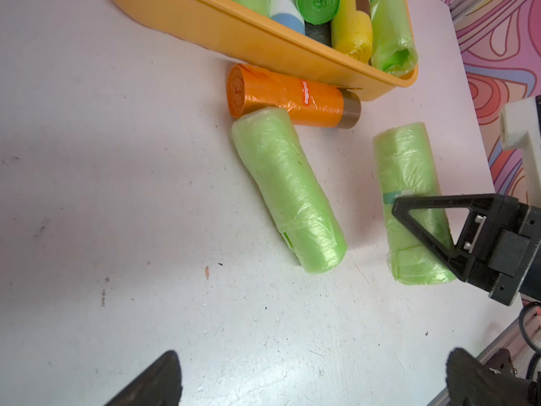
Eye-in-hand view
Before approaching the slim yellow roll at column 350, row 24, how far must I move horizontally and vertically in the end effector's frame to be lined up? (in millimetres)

right 41, then up 127

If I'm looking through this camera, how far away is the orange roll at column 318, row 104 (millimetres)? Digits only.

279

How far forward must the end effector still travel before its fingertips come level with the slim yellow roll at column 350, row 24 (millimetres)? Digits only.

263

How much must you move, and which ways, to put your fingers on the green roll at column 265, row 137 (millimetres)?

left 37, then up 41, then forward 164

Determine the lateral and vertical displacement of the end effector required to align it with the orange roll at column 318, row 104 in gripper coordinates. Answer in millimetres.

right 9, then up 58

